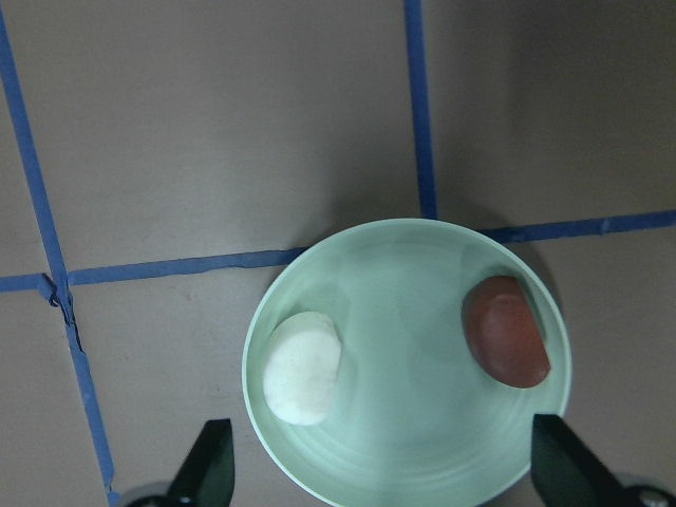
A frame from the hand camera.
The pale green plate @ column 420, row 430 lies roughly nineteen centimetres from the fingertips.
